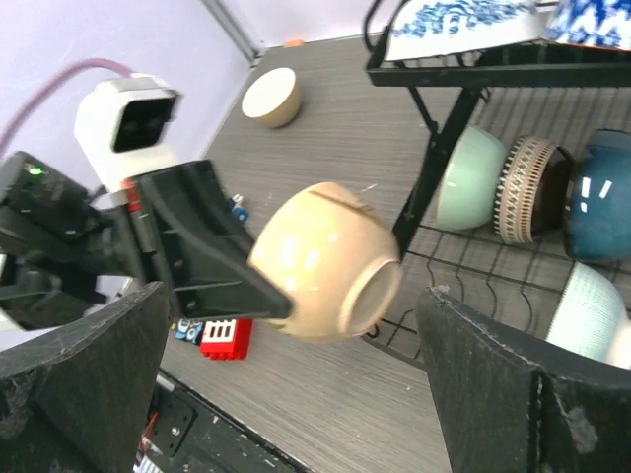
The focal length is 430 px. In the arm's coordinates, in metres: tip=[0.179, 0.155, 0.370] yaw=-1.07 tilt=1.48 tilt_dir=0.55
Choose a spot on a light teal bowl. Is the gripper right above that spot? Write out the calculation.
Light teal bowl: at (480, 152)
Where the gripper would land: (486, 438)
Error right in the picture ≈ 0.074 m
Error up in the picture ≈ 0.239 m
Picture right, in the arm's axes = (cos(yaw), sin(yaw)) = (cos(-1.07), sin(-1.07)) = (0.480, -0.877)
Picture up, in the arm's axes = (-sin(yaw), cos(yaw)) = (0.877, 0.480)
Move = error right × picture right + error up × picture up = 0.074 × (0.480, -0.877) + 0.239 × (0.877, 0.480) = (0.245, 0.050) m
New position = tip + move = (0.179, 0.155) + (0.245, 0.050) = (0.424, 0.205) m
Distance to move = √(0.245² + 0.050²) = 0.250 m
Lined up (within 0.02 m)? 0.250 ≥ 0.02, so no
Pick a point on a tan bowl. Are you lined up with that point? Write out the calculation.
Tan bowl: at (323, 253)
Where the gripper would land: (486, 438)
Error right in the picture ≈ -0.024 m
Error up in the picture ≈ 0.064 m
Picture right, in the arm's axes = (cos(yaw), sin(yaw)) = (cos(-1.07), sin(-1.07)) = (0.480, -0.877)
Picture up, in the arm's axes = (-sin(yaw), cos(yaw)) = (0.877, 0.480)
Move = error right × picture right + error up × picture up = -0.024 × (0.480, -0.877) + 0.064 × (0.877, 0.480) = (0.045, 0.052) m
New position = tip + move = (0.179, 0.155) + (0.045, 0.052) = (0.224, 0.207) m
Distance to move = √(0.045² + 0.052²) = 0.069 m
Lined up (within 0.02 m)? 0.069 ≥ 0.02, so no
